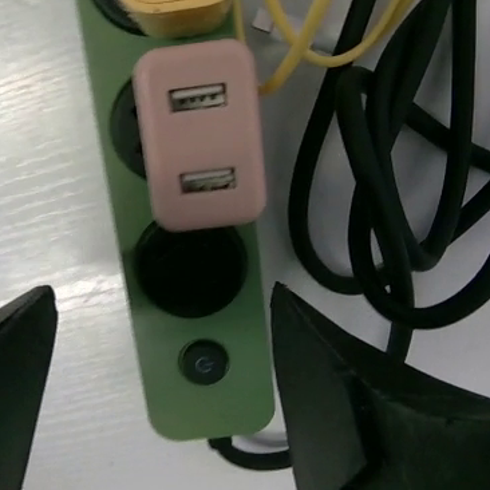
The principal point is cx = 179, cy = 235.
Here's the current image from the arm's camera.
1. Give three numbers, x, y, z, in centimeters: the position of the green power strip relative to the camera, with axes x right, y down, z forward.
(1.7, 6.0, 18.4)
2. What is the position of the plug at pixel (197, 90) in centimeters, measured from the camera along the axes x right, y down, z forward?
(0.4, -3.0, 11.0)
